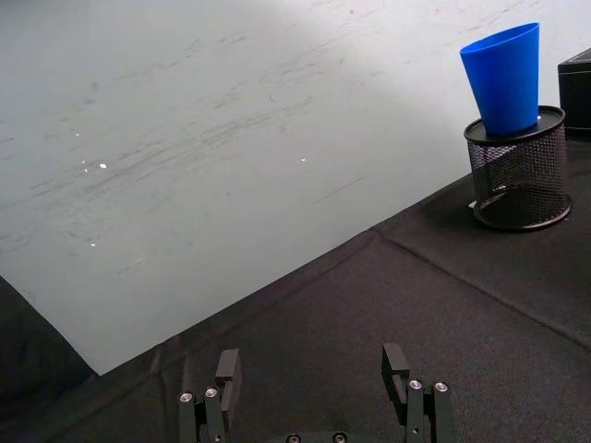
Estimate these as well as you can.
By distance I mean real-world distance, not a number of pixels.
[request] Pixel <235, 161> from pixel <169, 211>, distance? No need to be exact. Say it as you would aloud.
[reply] Fifteen centimetres
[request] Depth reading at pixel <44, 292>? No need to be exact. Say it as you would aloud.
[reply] Sixty-two centimetres
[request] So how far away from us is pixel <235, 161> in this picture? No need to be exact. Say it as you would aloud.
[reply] Sixty-six centimetres
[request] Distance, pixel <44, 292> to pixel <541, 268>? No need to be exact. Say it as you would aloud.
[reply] Seventy-two centimetres
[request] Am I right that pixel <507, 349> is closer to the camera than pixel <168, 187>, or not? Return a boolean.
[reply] True
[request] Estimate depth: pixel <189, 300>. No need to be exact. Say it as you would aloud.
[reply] Seventy-one centimetres
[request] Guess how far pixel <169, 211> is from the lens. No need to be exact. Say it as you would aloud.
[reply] Sixty-five centimetres
